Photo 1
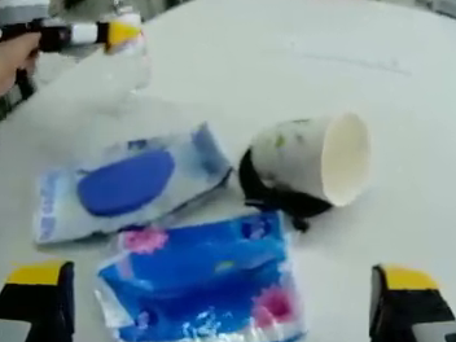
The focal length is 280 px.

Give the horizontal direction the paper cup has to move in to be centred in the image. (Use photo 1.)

Left

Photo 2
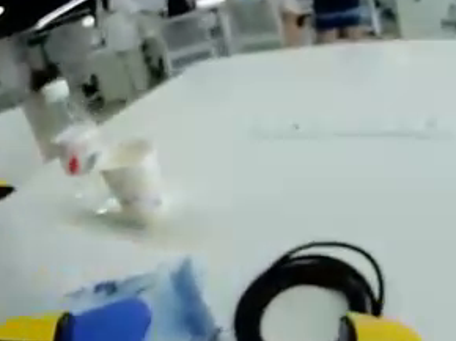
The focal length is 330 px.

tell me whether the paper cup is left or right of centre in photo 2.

Left

